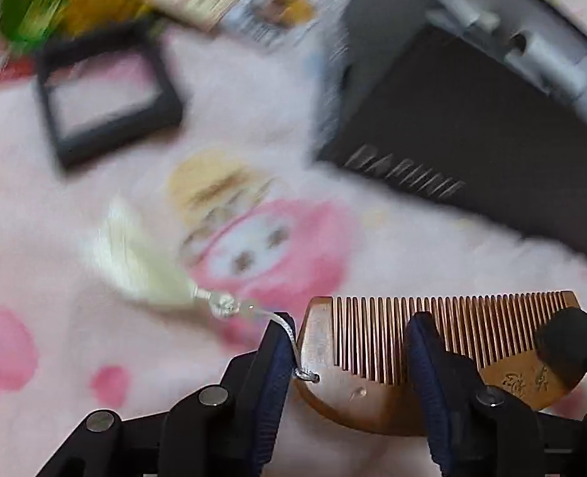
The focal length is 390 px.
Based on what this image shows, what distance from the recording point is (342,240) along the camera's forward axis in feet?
0.629

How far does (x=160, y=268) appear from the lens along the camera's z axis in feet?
0.515

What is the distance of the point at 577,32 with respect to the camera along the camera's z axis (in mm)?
311

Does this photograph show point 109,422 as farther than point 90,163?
No

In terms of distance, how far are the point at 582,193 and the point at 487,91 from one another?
0.423ft

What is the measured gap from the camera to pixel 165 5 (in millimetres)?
198

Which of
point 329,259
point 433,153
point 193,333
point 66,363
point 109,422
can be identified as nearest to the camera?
point 109,422

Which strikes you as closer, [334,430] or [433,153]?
[334,430]

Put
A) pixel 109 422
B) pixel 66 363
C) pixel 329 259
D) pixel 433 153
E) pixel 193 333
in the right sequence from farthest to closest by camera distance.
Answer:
1. pixel 433 153
2. pixel 329 259
3. pixel 193 333
4. pixel 66 363
5. pixel 109 422

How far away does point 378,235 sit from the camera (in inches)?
7.91

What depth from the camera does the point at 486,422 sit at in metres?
0.065

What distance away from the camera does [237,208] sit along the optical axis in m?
0.178

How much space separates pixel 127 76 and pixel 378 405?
19.6 cm

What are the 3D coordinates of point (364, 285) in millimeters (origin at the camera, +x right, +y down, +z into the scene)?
(34, 23, 186)

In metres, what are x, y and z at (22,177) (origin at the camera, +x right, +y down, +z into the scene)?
(-0.124, -0.026, 0.142)

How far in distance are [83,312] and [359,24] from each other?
0.744 ft

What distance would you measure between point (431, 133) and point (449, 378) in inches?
5.93

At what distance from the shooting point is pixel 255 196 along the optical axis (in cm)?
18.3

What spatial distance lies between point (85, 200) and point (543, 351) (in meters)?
0.201

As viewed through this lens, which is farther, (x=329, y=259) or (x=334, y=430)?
(x=329, y=259)

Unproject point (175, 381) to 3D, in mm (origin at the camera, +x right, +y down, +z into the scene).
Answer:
(-48, 57, 141)

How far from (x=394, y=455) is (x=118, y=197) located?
0.171 meters

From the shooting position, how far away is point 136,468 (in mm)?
67
